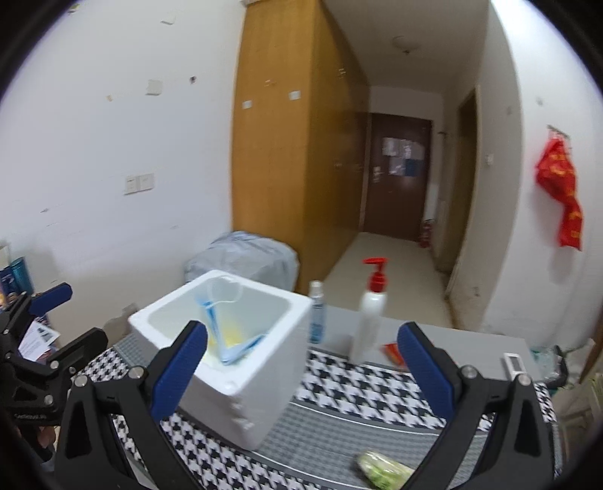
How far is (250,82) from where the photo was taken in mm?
1244

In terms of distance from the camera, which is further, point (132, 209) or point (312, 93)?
point (312, 93)

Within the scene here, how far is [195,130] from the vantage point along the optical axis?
3.761 feet

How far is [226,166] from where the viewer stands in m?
1.500

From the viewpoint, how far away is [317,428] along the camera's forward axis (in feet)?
0.864

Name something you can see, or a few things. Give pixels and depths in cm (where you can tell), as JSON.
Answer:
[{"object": "small clear blue bottle", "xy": [315, 316]}, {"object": "foam box", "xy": [233, 373], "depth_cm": 17.9}, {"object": "green-white soft packet", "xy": [382, 467]}, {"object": "white pump bottle", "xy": [371, 320], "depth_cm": 34.4}]

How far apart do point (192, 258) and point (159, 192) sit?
493 mm

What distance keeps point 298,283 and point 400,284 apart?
1182 millimetres

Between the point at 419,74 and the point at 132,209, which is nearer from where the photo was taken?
the point at 132,209

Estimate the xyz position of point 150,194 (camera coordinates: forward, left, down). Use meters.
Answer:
(1.000, 0.797, -0.327)

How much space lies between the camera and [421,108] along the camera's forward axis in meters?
2.746

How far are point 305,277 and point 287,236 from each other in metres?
0.356

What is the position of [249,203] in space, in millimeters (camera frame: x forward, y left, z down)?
(1582, 370, -374)

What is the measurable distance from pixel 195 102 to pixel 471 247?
2.237m

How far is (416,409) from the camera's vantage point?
278 millimetres

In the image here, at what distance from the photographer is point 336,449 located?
0.230 metres

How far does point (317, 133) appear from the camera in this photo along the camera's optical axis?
54.43 inches

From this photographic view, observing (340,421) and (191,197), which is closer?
(340,421)
